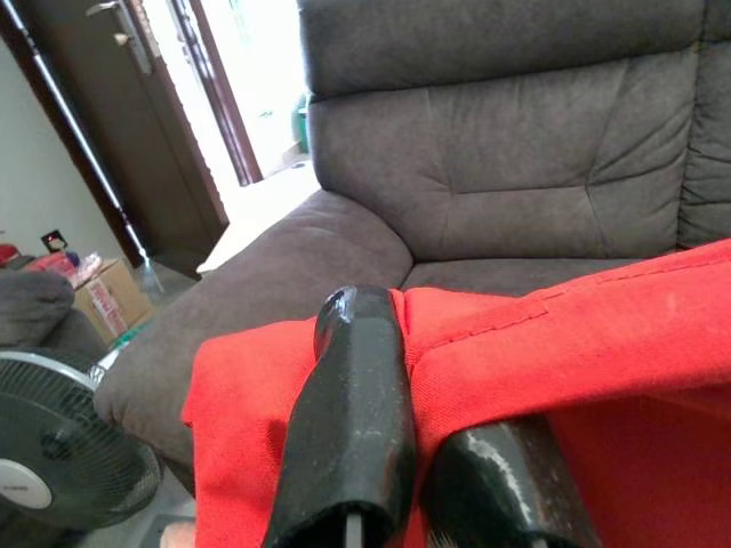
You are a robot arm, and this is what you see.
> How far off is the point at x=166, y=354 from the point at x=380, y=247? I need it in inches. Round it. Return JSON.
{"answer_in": 16}
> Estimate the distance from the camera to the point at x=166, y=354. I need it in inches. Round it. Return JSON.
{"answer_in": 22}
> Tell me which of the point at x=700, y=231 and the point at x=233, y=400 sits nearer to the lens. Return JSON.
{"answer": "point at x=233, y=400"}
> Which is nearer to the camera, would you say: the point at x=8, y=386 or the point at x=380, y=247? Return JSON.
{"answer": "point at x=8, y=386"}
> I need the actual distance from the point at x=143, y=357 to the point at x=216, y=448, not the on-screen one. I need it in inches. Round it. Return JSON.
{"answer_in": 21}
